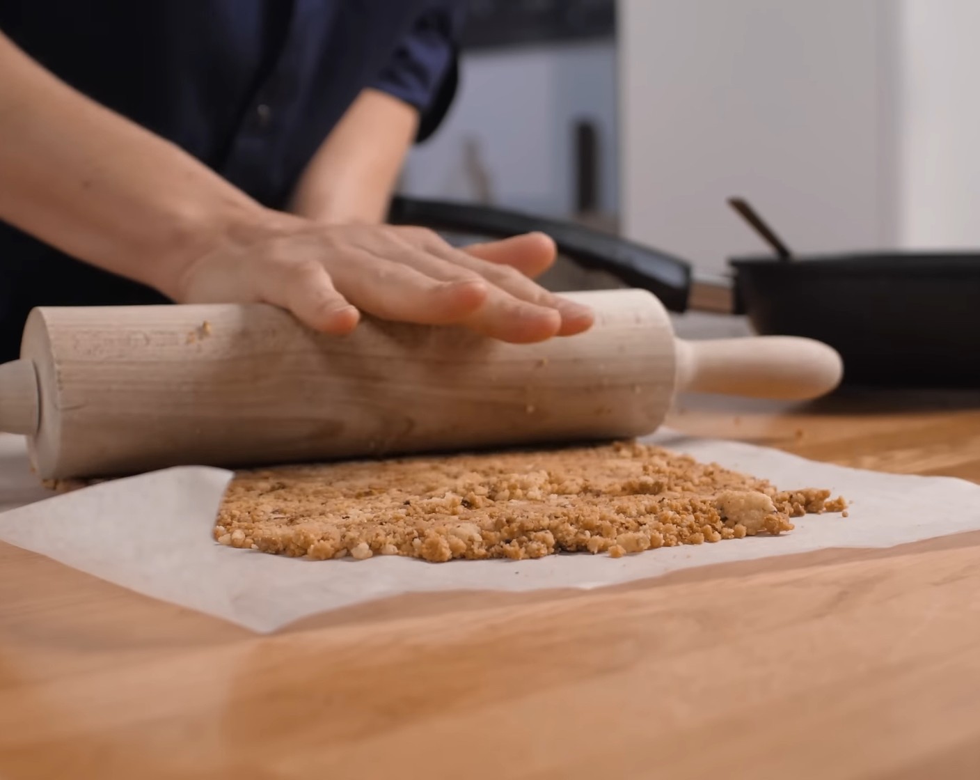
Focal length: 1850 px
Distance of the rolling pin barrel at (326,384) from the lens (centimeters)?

Approx. 71.3 cm.

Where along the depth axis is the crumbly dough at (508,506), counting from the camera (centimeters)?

Approx. 63.0 cm.

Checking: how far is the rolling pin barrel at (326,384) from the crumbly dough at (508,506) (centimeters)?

Approx. 11.6 cm.

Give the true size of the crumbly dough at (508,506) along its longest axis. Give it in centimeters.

Approx. 21.1 cm.

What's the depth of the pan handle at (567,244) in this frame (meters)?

Approx. 0.974 m.

